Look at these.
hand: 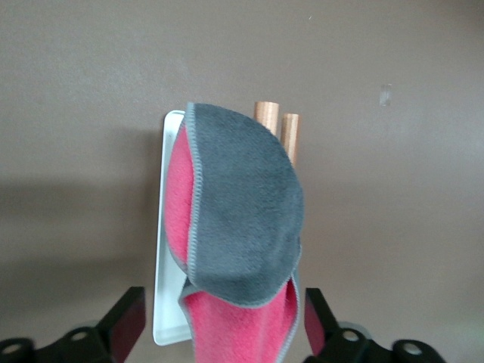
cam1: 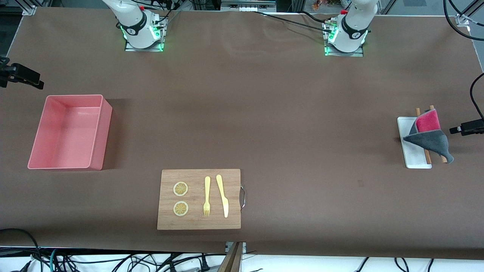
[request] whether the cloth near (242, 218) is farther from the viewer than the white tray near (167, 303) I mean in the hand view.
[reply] No.
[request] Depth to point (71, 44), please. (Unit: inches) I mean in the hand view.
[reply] 9.2 in.
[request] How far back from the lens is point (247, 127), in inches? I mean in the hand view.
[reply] 6.9 in.
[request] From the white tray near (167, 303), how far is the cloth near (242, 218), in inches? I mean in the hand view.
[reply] 6.8 in.
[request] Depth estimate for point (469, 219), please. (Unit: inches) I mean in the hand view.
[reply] 23.1 in.
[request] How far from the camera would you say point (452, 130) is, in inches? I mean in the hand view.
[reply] 20.0 in.
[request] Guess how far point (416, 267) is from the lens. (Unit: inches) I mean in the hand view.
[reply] 20.4 in.
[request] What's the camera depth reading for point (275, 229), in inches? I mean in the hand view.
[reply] 7.4 in.
